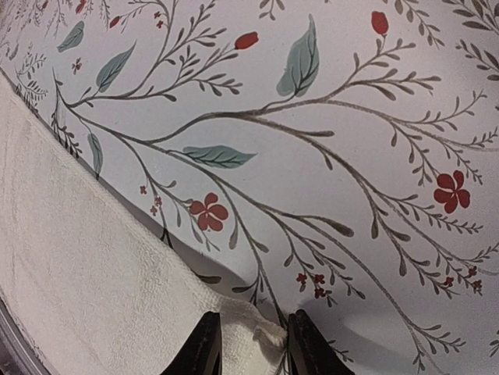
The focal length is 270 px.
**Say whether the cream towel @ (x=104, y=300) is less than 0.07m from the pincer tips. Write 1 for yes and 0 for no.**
0

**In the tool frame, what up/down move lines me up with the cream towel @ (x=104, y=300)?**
down 0.031m

